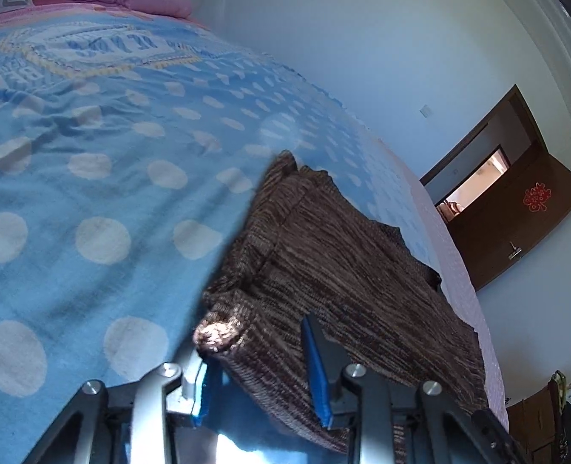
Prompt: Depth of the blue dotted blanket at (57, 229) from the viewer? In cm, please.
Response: 8.8 centimetres.

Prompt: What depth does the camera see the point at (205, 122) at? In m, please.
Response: 0.239 metres.

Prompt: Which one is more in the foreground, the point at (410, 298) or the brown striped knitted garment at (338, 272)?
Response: The brown striped knitted garment at (338, 272).

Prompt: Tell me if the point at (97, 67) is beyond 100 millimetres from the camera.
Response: Yes.

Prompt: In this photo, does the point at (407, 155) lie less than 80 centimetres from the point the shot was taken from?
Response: No.

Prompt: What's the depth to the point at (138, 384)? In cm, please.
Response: 6.1 centimetres.

